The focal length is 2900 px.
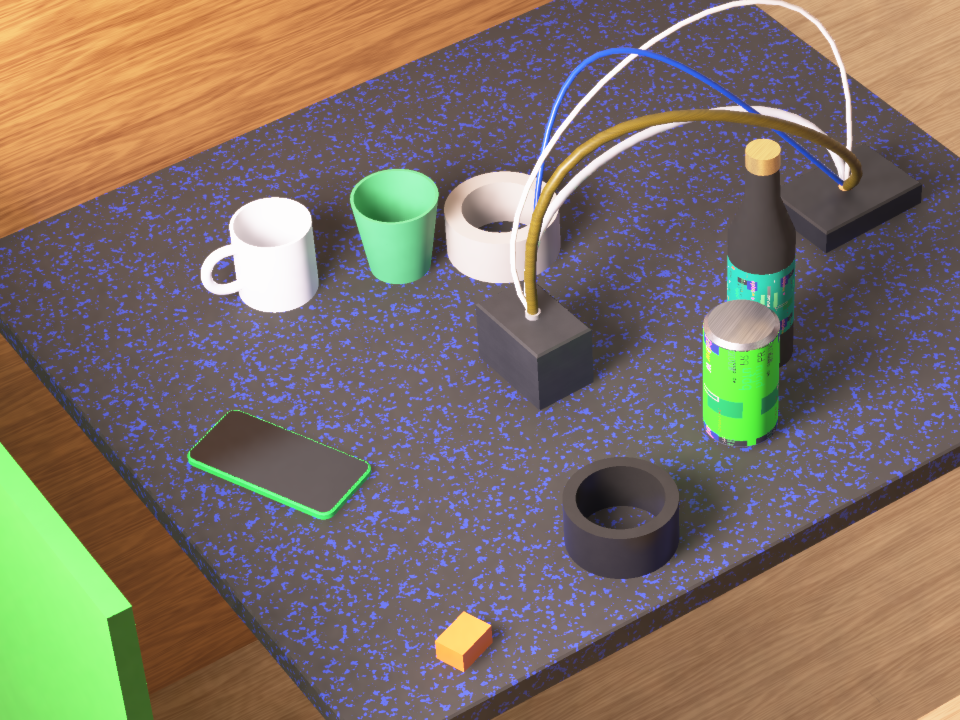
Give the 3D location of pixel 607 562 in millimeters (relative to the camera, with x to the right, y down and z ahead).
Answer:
(107, 170, 2431)

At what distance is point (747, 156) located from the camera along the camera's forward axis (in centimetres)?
249.1

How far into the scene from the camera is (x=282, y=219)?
107.90 inches

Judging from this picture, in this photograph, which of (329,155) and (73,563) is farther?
(329,155)

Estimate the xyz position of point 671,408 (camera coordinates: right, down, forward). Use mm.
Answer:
(171, 43, 2595)

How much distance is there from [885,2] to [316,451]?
1.943 m

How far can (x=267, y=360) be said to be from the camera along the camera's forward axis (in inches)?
105.20

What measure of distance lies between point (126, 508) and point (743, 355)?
0.909 meters

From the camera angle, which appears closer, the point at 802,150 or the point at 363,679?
the point at 363,679

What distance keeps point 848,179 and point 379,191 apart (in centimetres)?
44.4

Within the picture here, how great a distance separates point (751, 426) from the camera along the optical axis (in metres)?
2.532

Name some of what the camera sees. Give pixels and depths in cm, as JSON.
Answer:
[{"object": "mug", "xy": [269, 256], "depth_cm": 267.7}]

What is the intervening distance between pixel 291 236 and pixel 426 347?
18.4 cm

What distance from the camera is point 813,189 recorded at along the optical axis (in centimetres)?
277.3

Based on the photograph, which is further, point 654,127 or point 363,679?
point 654,127

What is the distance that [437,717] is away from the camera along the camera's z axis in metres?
2.339

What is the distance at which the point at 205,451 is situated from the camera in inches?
101.32

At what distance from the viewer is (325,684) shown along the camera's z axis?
2.372 m
